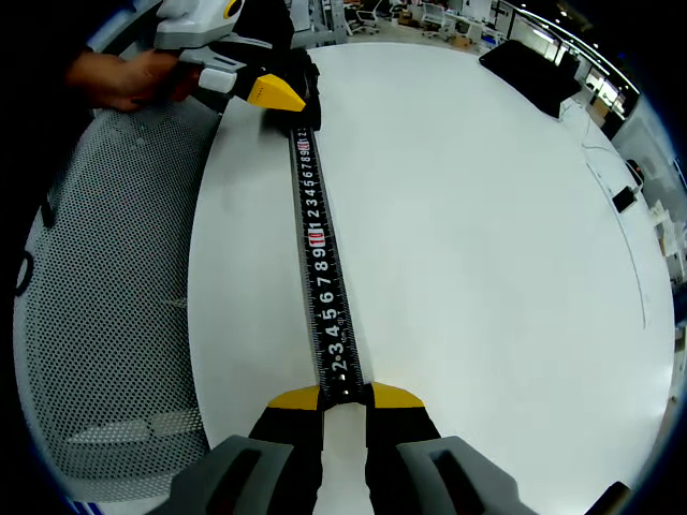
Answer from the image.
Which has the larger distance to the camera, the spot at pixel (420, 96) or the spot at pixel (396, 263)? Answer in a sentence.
Comparing the spot at pixel (396, 263) and the spot at pixel (420, 96), the more distant object is the spot at pixel (420, 96).

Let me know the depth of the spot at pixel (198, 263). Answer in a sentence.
The range from the camera to the spot at pixel (198, 263) is 16.0 centimeters.

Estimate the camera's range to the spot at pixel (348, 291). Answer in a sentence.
The spot at pixel (348, 291) lies at roughly 14.5 centimeters from the camera.

